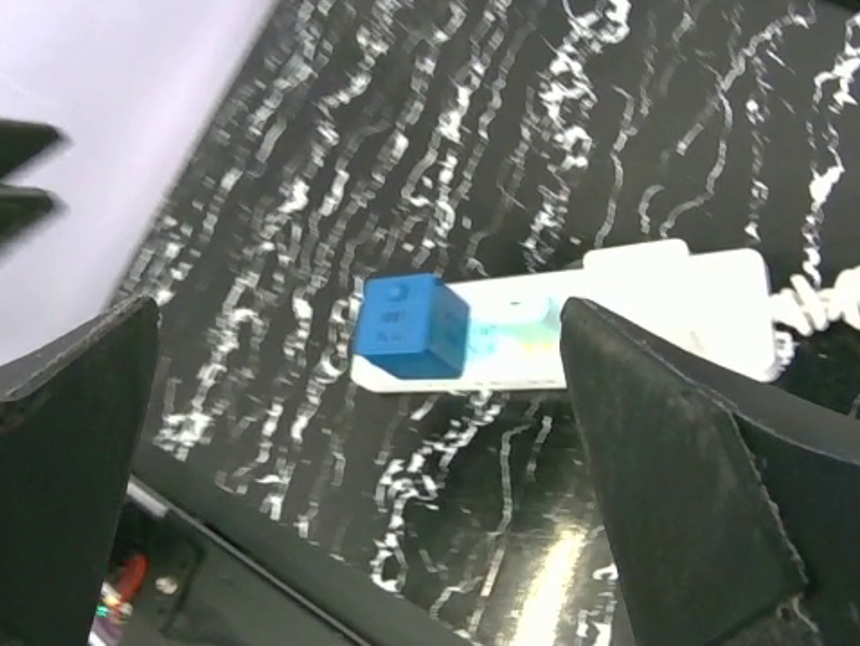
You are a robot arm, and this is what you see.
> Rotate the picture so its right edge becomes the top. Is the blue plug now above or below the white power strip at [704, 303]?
below
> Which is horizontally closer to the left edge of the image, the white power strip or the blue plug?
the blue plug
